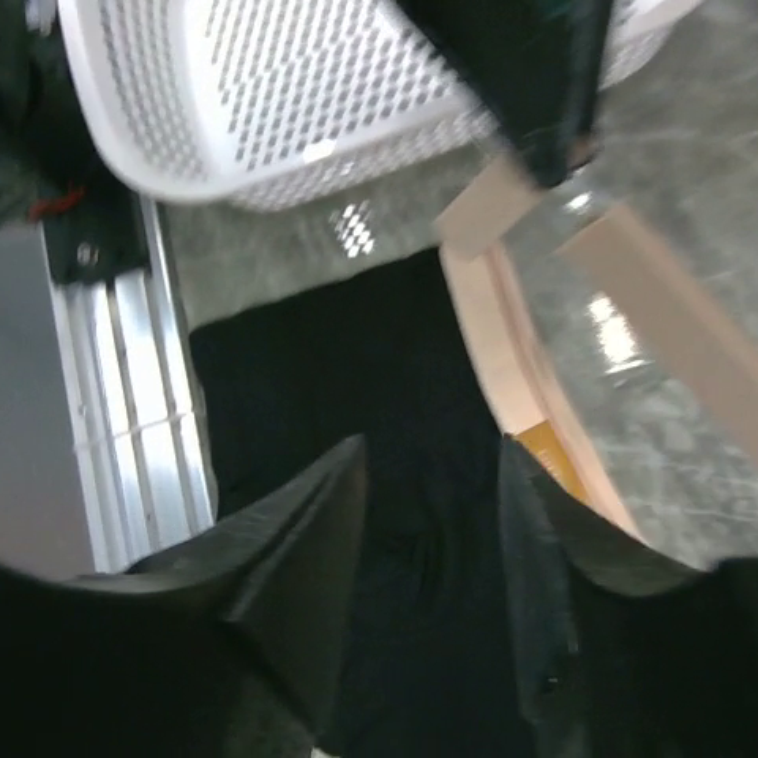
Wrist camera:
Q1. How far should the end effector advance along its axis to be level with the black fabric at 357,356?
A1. 169 millimetres

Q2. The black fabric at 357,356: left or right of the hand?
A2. Left

